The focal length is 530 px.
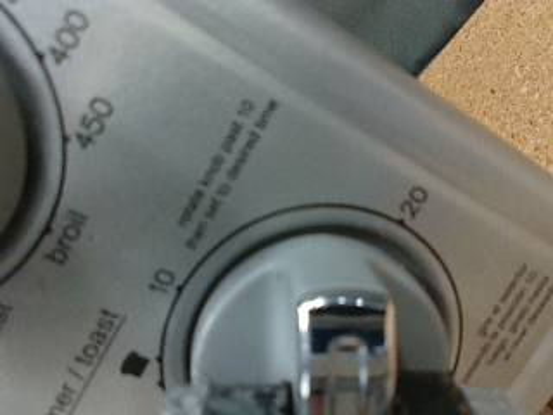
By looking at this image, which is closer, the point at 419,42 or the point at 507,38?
the point at 507,38

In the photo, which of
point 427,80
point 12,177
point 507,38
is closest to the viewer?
point 12,177

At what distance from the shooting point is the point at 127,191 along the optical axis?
0.064m

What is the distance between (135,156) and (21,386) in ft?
0.111

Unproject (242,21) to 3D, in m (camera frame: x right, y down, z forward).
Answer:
(-0.005, -0.021, 0.062)

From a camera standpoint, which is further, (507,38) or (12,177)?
(507,38)

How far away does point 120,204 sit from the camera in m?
0.064

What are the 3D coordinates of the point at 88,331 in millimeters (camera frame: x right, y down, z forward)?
(-25, 16, 68)

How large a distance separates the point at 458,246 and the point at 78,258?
1.99 inches

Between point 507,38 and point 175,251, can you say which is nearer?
point 175,251

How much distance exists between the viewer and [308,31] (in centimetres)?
6.4

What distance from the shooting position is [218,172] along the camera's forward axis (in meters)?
0.066

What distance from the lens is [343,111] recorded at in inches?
2.61

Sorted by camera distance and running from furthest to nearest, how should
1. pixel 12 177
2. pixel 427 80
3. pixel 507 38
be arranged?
pixel 427 80
pixel 507 38
pixel 12 177

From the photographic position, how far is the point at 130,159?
0.063m

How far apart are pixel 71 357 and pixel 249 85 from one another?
4.1cm

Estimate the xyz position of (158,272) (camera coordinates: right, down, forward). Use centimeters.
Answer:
(-1.6, 0.8, 6.8)

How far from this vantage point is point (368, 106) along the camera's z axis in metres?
0.067

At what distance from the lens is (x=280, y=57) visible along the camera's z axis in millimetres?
63

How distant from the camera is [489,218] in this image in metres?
0.074

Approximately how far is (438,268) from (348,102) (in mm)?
27
